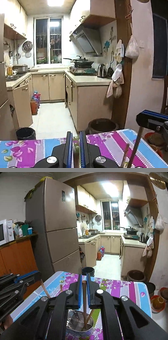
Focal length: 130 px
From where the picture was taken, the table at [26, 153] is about 0.44 m away.
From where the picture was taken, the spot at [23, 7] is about 2.25 m away.
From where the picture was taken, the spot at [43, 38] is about 3.19 m away.
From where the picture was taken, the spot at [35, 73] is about 2.79 m away.
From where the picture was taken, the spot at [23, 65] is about 2.63 m away.
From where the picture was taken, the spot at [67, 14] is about 3.10 m away.
